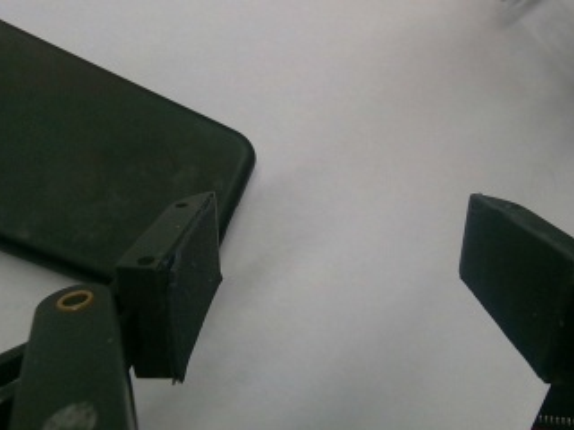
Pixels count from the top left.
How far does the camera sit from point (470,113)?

About 237 mm

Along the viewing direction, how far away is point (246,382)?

About 135 mm

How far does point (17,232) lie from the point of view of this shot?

About 122 mm

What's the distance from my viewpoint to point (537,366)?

About 74 mm

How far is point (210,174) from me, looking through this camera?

About 150 mm

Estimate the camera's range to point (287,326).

About 148 mm

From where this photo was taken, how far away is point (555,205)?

About 230 mm

